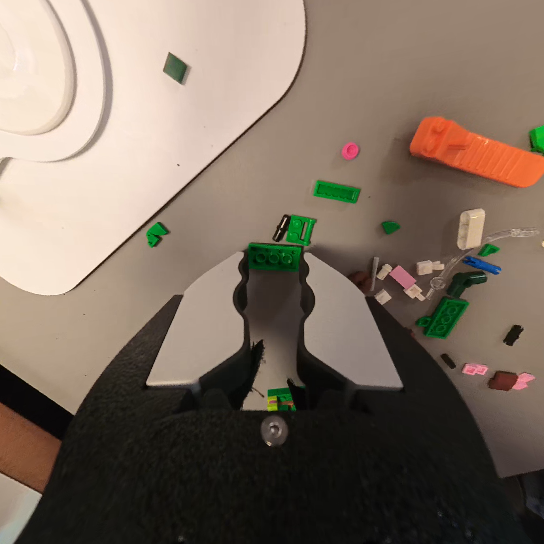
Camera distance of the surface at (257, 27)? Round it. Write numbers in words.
Ten centimetres
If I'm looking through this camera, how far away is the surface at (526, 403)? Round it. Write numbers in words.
Twenty centimetres
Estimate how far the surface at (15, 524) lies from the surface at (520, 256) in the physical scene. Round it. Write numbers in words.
Forty-six centimetres
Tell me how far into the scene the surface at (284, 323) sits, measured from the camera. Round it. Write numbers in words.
Seventeen centimetres
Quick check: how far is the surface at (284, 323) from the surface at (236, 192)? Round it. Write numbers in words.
Ten centimetres
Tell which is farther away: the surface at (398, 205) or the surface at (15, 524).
The surface at (15, 524)
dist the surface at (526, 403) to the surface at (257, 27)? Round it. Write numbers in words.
Thirty-four centimetres
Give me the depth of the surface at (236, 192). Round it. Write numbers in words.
Thirteen centimetres
